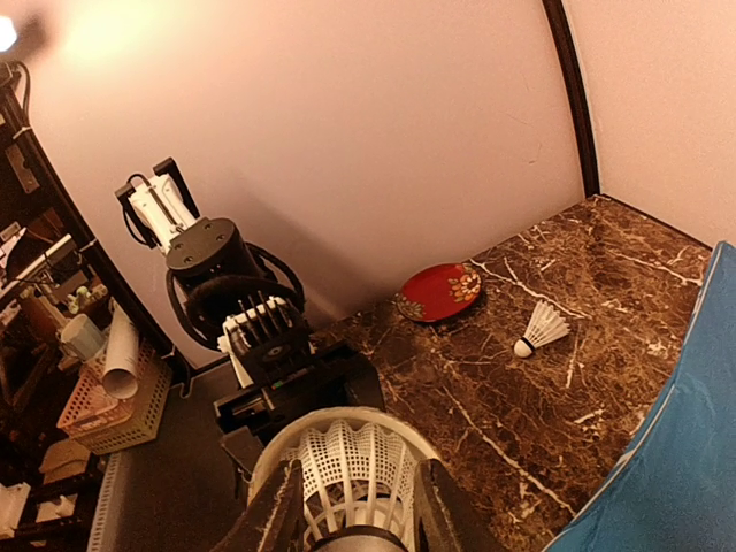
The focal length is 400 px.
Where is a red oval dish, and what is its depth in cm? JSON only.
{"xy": [443, 290], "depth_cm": 70.2}
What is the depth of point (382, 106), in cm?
64.7
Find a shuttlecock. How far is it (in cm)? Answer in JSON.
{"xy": [547, 327], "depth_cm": 49.6}
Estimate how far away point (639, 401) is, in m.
0.377
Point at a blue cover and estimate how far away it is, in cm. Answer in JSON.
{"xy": [665, 497], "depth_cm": 26.4}
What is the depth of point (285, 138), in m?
0.636
